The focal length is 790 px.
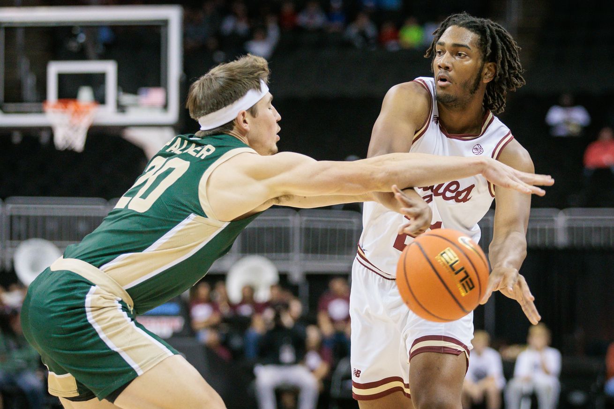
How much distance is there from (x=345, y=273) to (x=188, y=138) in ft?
36.0

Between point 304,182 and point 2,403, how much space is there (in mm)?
8966

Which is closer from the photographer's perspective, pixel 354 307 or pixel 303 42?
pixel 354 307

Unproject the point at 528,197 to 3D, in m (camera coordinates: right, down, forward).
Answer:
(1.37, -0.05, 4.86)

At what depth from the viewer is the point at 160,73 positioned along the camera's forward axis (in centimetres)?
1202

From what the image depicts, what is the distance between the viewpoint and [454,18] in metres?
4.89

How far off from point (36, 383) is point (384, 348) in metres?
7.72

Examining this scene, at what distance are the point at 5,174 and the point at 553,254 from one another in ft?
37.3

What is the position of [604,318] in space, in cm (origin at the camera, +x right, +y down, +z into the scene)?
(520, 199, 1373)

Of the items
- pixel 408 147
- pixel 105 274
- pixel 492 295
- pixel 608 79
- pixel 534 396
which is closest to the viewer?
pixel 105 274

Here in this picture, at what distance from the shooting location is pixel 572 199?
15.9m

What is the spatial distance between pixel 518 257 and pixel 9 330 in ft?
31.0

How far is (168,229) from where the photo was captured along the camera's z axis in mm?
3768

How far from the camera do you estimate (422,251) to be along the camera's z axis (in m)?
4.00

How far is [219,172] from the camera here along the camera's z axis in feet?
12.4

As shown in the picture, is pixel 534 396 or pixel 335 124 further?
pixel 335 124

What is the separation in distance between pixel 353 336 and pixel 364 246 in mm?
602

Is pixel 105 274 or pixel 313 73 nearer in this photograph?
pixel 105 274

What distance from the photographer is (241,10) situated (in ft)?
60.5

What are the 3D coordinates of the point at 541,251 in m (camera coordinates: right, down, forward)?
(4.16, 0.84, 13.94)

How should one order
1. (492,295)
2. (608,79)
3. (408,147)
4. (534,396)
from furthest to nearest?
1. (608,79)
2. (492,295)
3. (534,396)
4. (408,147)

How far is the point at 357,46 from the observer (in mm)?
17234

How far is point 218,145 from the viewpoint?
3.95 meters
